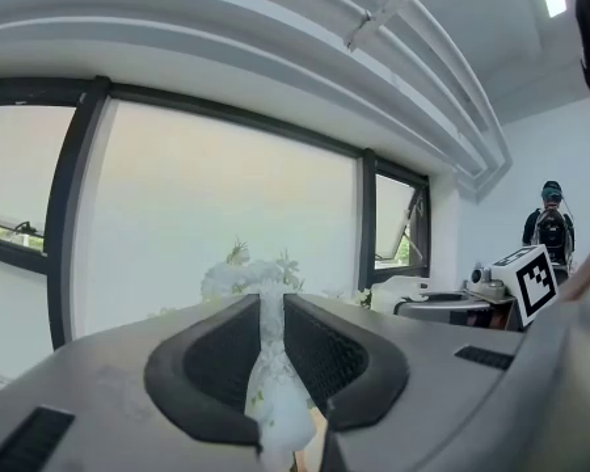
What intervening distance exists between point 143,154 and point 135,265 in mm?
517

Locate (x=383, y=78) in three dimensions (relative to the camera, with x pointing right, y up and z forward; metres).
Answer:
(0.509, 0.813, 0.825)

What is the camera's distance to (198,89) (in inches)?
26.09

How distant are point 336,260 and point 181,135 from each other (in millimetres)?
1129

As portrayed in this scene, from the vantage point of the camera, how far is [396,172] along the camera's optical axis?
1.443 meters

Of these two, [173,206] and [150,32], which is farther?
[173,206]

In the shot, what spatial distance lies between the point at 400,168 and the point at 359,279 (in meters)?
0.933

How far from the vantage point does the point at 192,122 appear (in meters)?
0.784

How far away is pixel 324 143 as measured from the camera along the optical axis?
1.122 metres

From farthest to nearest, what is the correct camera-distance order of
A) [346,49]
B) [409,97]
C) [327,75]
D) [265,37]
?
[409,97], [327,75], [346,49], [265,37]

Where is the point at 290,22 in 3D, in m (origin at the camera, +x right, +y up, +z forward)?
(0.016, 0.831, 0.512)

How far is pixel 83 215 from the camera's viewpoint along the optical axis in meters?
0.574

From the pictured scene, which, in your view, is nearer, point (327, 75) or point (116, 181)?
point (116, 181)

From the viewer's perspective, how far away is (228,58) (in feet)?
1.753

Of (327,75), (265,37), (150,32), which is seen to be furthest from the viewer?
(327,75)

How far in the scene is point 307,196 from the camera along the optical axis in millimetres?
1137

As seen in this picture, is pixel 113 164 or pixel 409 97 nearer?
pixel 113 164

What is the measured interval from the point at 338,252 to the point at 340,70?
1.037 m

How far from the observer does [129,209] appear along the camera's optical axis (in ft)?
2.246

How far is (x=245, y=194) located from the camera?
0.955m

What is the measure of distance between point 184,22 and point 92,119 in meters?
0.576

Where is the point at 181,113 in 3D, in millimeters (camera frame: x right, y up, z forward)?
(-554, 597, 752)

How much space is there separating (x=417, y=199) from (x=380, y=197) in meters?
0.515
